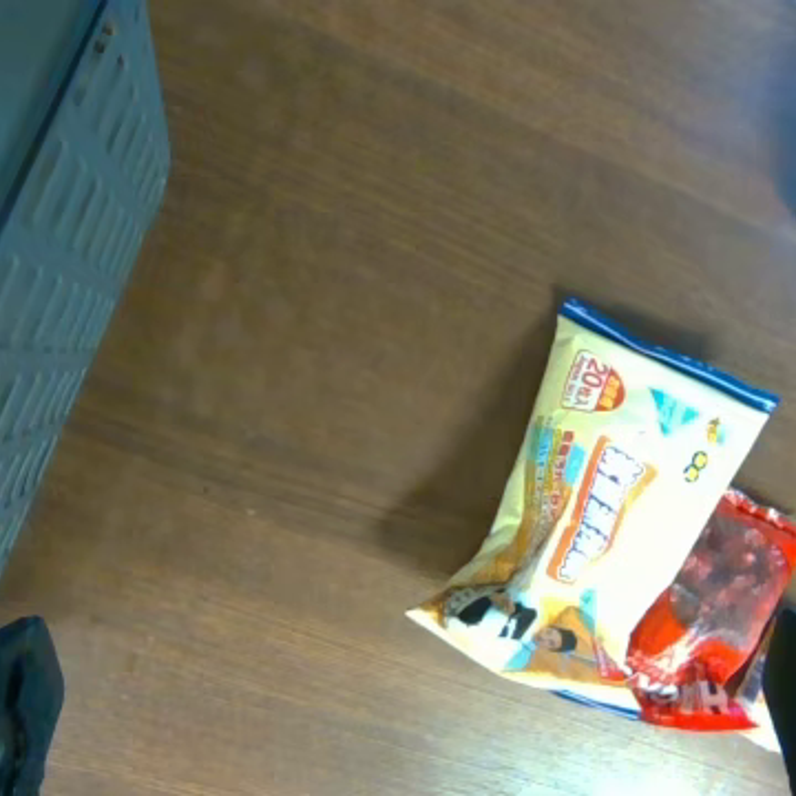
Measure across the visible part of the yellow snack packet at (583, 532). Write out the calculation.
True span ≈ 20.8 cm
Endpoints: (513, 680), (671, 351)
Span in the image = √((671 - 513)² + (680 - 351)²) = 365 px
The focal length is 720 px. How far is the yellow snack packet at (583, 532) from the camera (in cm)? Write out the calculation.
Depth = focal length × true span / span in the image = 720 × 20.8 / 365 = 41.0 cm
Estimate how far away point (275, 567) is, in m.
0.423
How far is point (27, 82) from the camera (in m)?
0.137
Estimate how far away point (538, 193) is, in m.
0.444
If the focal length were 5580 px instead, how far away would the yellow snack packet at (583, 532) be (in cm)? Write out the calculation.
Depth = focal length × true span / span in the image = 5580 × 20.8 / 365 = 318.0 cm
